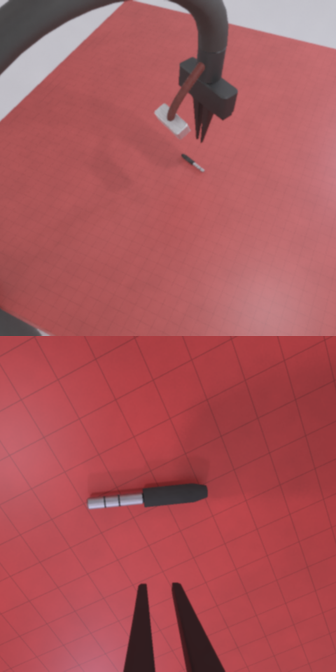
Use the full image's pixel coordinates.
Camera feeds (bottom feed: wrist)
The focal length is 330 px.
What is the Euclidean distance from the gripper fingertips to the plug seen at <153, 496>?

Around 5.8 centimeters

